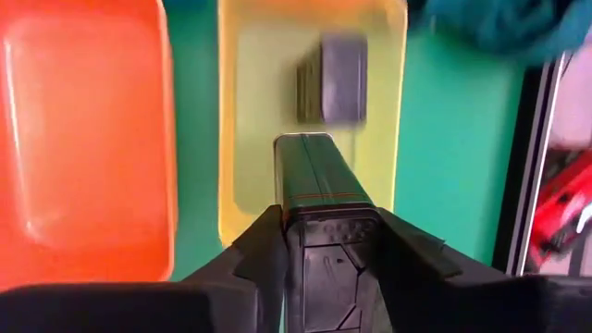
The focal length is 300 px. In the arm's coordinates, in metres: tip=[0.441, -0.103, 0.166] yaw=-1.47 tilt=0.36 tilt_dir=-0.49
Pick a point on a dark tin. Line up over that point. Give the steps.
Dark tin: at (314, 176)
Going straight down, the gripper lands at: (329, 219)
Error right in the image: about -0.006 m
Error up in the image: about 0.016 m
Image right, in the arm's axes = (cos(yaw), sin(yaw)) = (cos(-1.47), sin(-1.47)) = (0.101, -0.995)
Image up, in the arm's axes = (-sin(yaw), cos(yaw)) = (0.995, 0.101)
Move = error right * image right + error up * image up = -0.006 * (0.101, -0.995) + 0.016 * (0.995, 0.101) = (0.015, 0.008) m
Target = tip + move = (0.441, -0.103) + (0.015, 0.008) = (0.456, -0.095) m
Length of the move = sqrt(0.015^2 + 0.008^2) = 0.017 m
Lined up before the move (within 0.02 m)? 0.017 < 0.02, so yes
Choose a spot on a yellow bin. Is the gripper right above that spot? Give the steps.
Yellow bin: at (242, 111)
Going straight down, the gripper lands at: (329, 219)
Error right in the image: about -0.027 m
Error up in the image: about 0.056 m
Image right, in the arm's axes = (cos(yaw), sin(yaw)) = (cos(-1.47), sin(-1.47)) = (0.101, -0.995)
Image up, in the arm's axes = (-sin(yaw), cos(yaw)) = (0.995, 0.101)
Move = error right * image right + error up * image up = -0.027 * (0.101, -0.995) + 0.056 * (0.995, 0.101) = (0.053, 0.033) m
Target = tip + move = (0.441, -0.103) + (0.053, 0.033) = (0.494, -0.070) m
Length of the move = sqrt(0.053^2 + 0.033^2) = 0.062 m
Lined up (within 0.02 m)? 0.062 >= 0.02, so no
